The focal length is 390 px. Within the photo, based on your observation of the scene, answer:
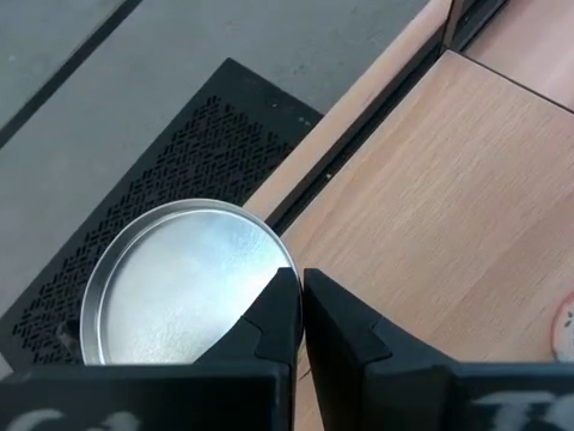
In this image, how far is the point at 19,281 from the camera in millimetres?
1133

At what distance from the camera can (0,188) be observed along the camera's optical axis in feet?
4.113

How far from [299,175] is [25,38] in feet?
5.571

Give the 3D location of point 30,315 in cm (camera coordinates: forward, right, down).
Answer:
(56.2, -39.2, 15.2)

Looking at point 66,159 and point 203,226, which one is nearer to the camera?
point 203,226

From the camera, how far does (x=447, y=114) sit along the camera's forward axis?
211mm

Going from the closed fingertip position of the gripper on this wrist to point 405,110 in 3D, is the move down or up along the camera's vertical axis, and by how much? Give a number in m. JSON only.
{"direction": "up", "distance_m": 0.077}

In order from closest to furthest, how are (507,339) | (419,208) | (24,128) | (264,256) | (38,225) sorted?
(264,256) → (507,339) → (419,208) → (38,225) → (24,128)

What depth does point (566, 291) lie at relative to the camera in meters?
0.178

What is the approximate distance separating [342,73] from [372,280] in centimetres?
101.7

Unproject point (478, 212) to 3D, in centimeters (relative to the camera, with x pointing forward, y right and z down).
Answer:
(19.4, 9.3, -0.1)

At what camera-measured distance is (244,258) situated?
0.409ft

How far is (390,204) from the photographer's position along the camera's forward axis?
0.203m

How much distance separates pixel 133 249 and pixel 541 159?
19.3cm

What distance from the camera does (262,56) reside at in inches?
46.52

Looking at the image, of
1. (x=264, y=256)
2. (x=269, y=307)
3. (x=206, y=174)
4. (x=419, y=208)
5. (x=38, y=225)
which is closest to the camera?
(x=269, y=307)

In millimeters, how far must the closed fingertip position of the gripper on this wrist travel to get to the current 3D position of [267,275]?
16

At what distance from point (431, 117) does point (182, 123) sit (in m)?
0.474

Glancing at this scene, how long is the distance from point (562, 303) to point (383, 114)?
0.415 ft

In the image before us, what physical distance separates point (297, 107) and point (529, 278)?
0.454 meters

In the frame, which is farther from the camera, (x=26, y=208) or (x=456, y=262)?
(x=26, y=208)

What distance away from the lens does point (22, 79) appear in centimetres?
137.5

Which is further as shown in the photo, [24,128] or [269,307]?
[24,128]

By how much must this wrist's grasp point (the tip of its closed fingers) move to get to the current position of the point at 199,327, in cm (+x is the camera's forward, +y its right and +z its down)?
(1.3, -3.2, 1.6)

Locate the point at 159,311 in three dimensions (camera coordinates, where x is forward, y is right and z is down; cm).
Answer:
(12.6, -4.2, 3.2)

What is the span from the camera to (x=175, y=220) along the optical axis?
13.0cm

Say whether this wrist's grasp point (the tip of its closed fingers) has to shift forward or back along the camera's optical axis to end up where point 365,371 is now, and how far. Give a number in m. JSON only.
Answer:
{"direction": "back", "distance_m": 0.051}
